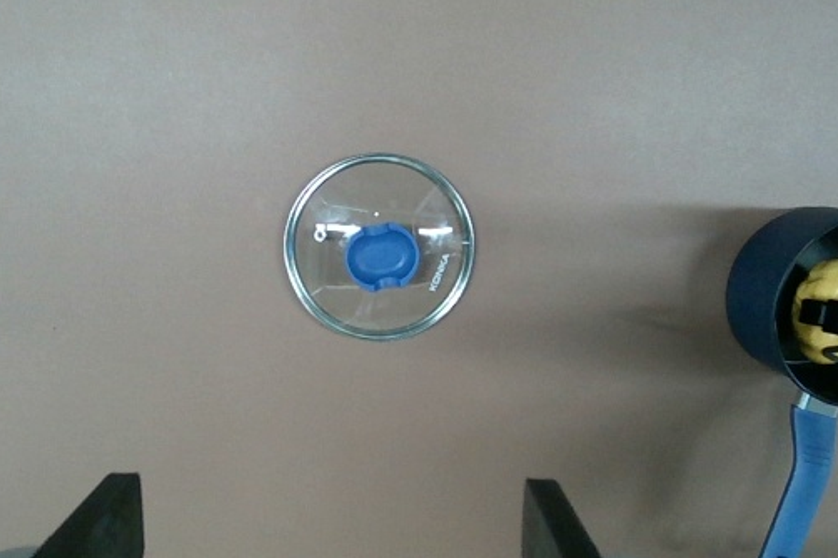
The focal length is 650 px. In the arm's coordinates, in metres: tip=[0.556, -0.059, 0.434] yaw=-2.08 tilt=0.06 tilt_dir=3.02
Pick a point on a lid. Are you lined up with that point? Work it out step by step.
Lid: pixel (378, 238)
Going straight down, the gripper lands at: (352, 279)
Gap right in the image ≈ 0.023 m
Gap up in the image ≈ 0.035 m
Image right, in the arm's axes = (cos(yaw), sin(yaw)) = (cos(-2.08), sin(-2.08)) = (-0.487, -0.873)
Image up, in the arm's axes = (-sin(yaw), cos(yaw)) = (0.873, -0.487)
Move = gap right · image right + gap up · image up = 0.023 · (-0.487, -0.873) + 0.035 · (0.873, -0.487) = (0.019, -0.037) m
New position = tip + move = (0.556, -0.059) + (0.019, -0.037) = (0.575, -0.096) m
Distance to move = √(0.019² + (-0.037)²) = 0.042 m
Lined up (within 0.02 m)? 0.042 ≥ 0.02, so no
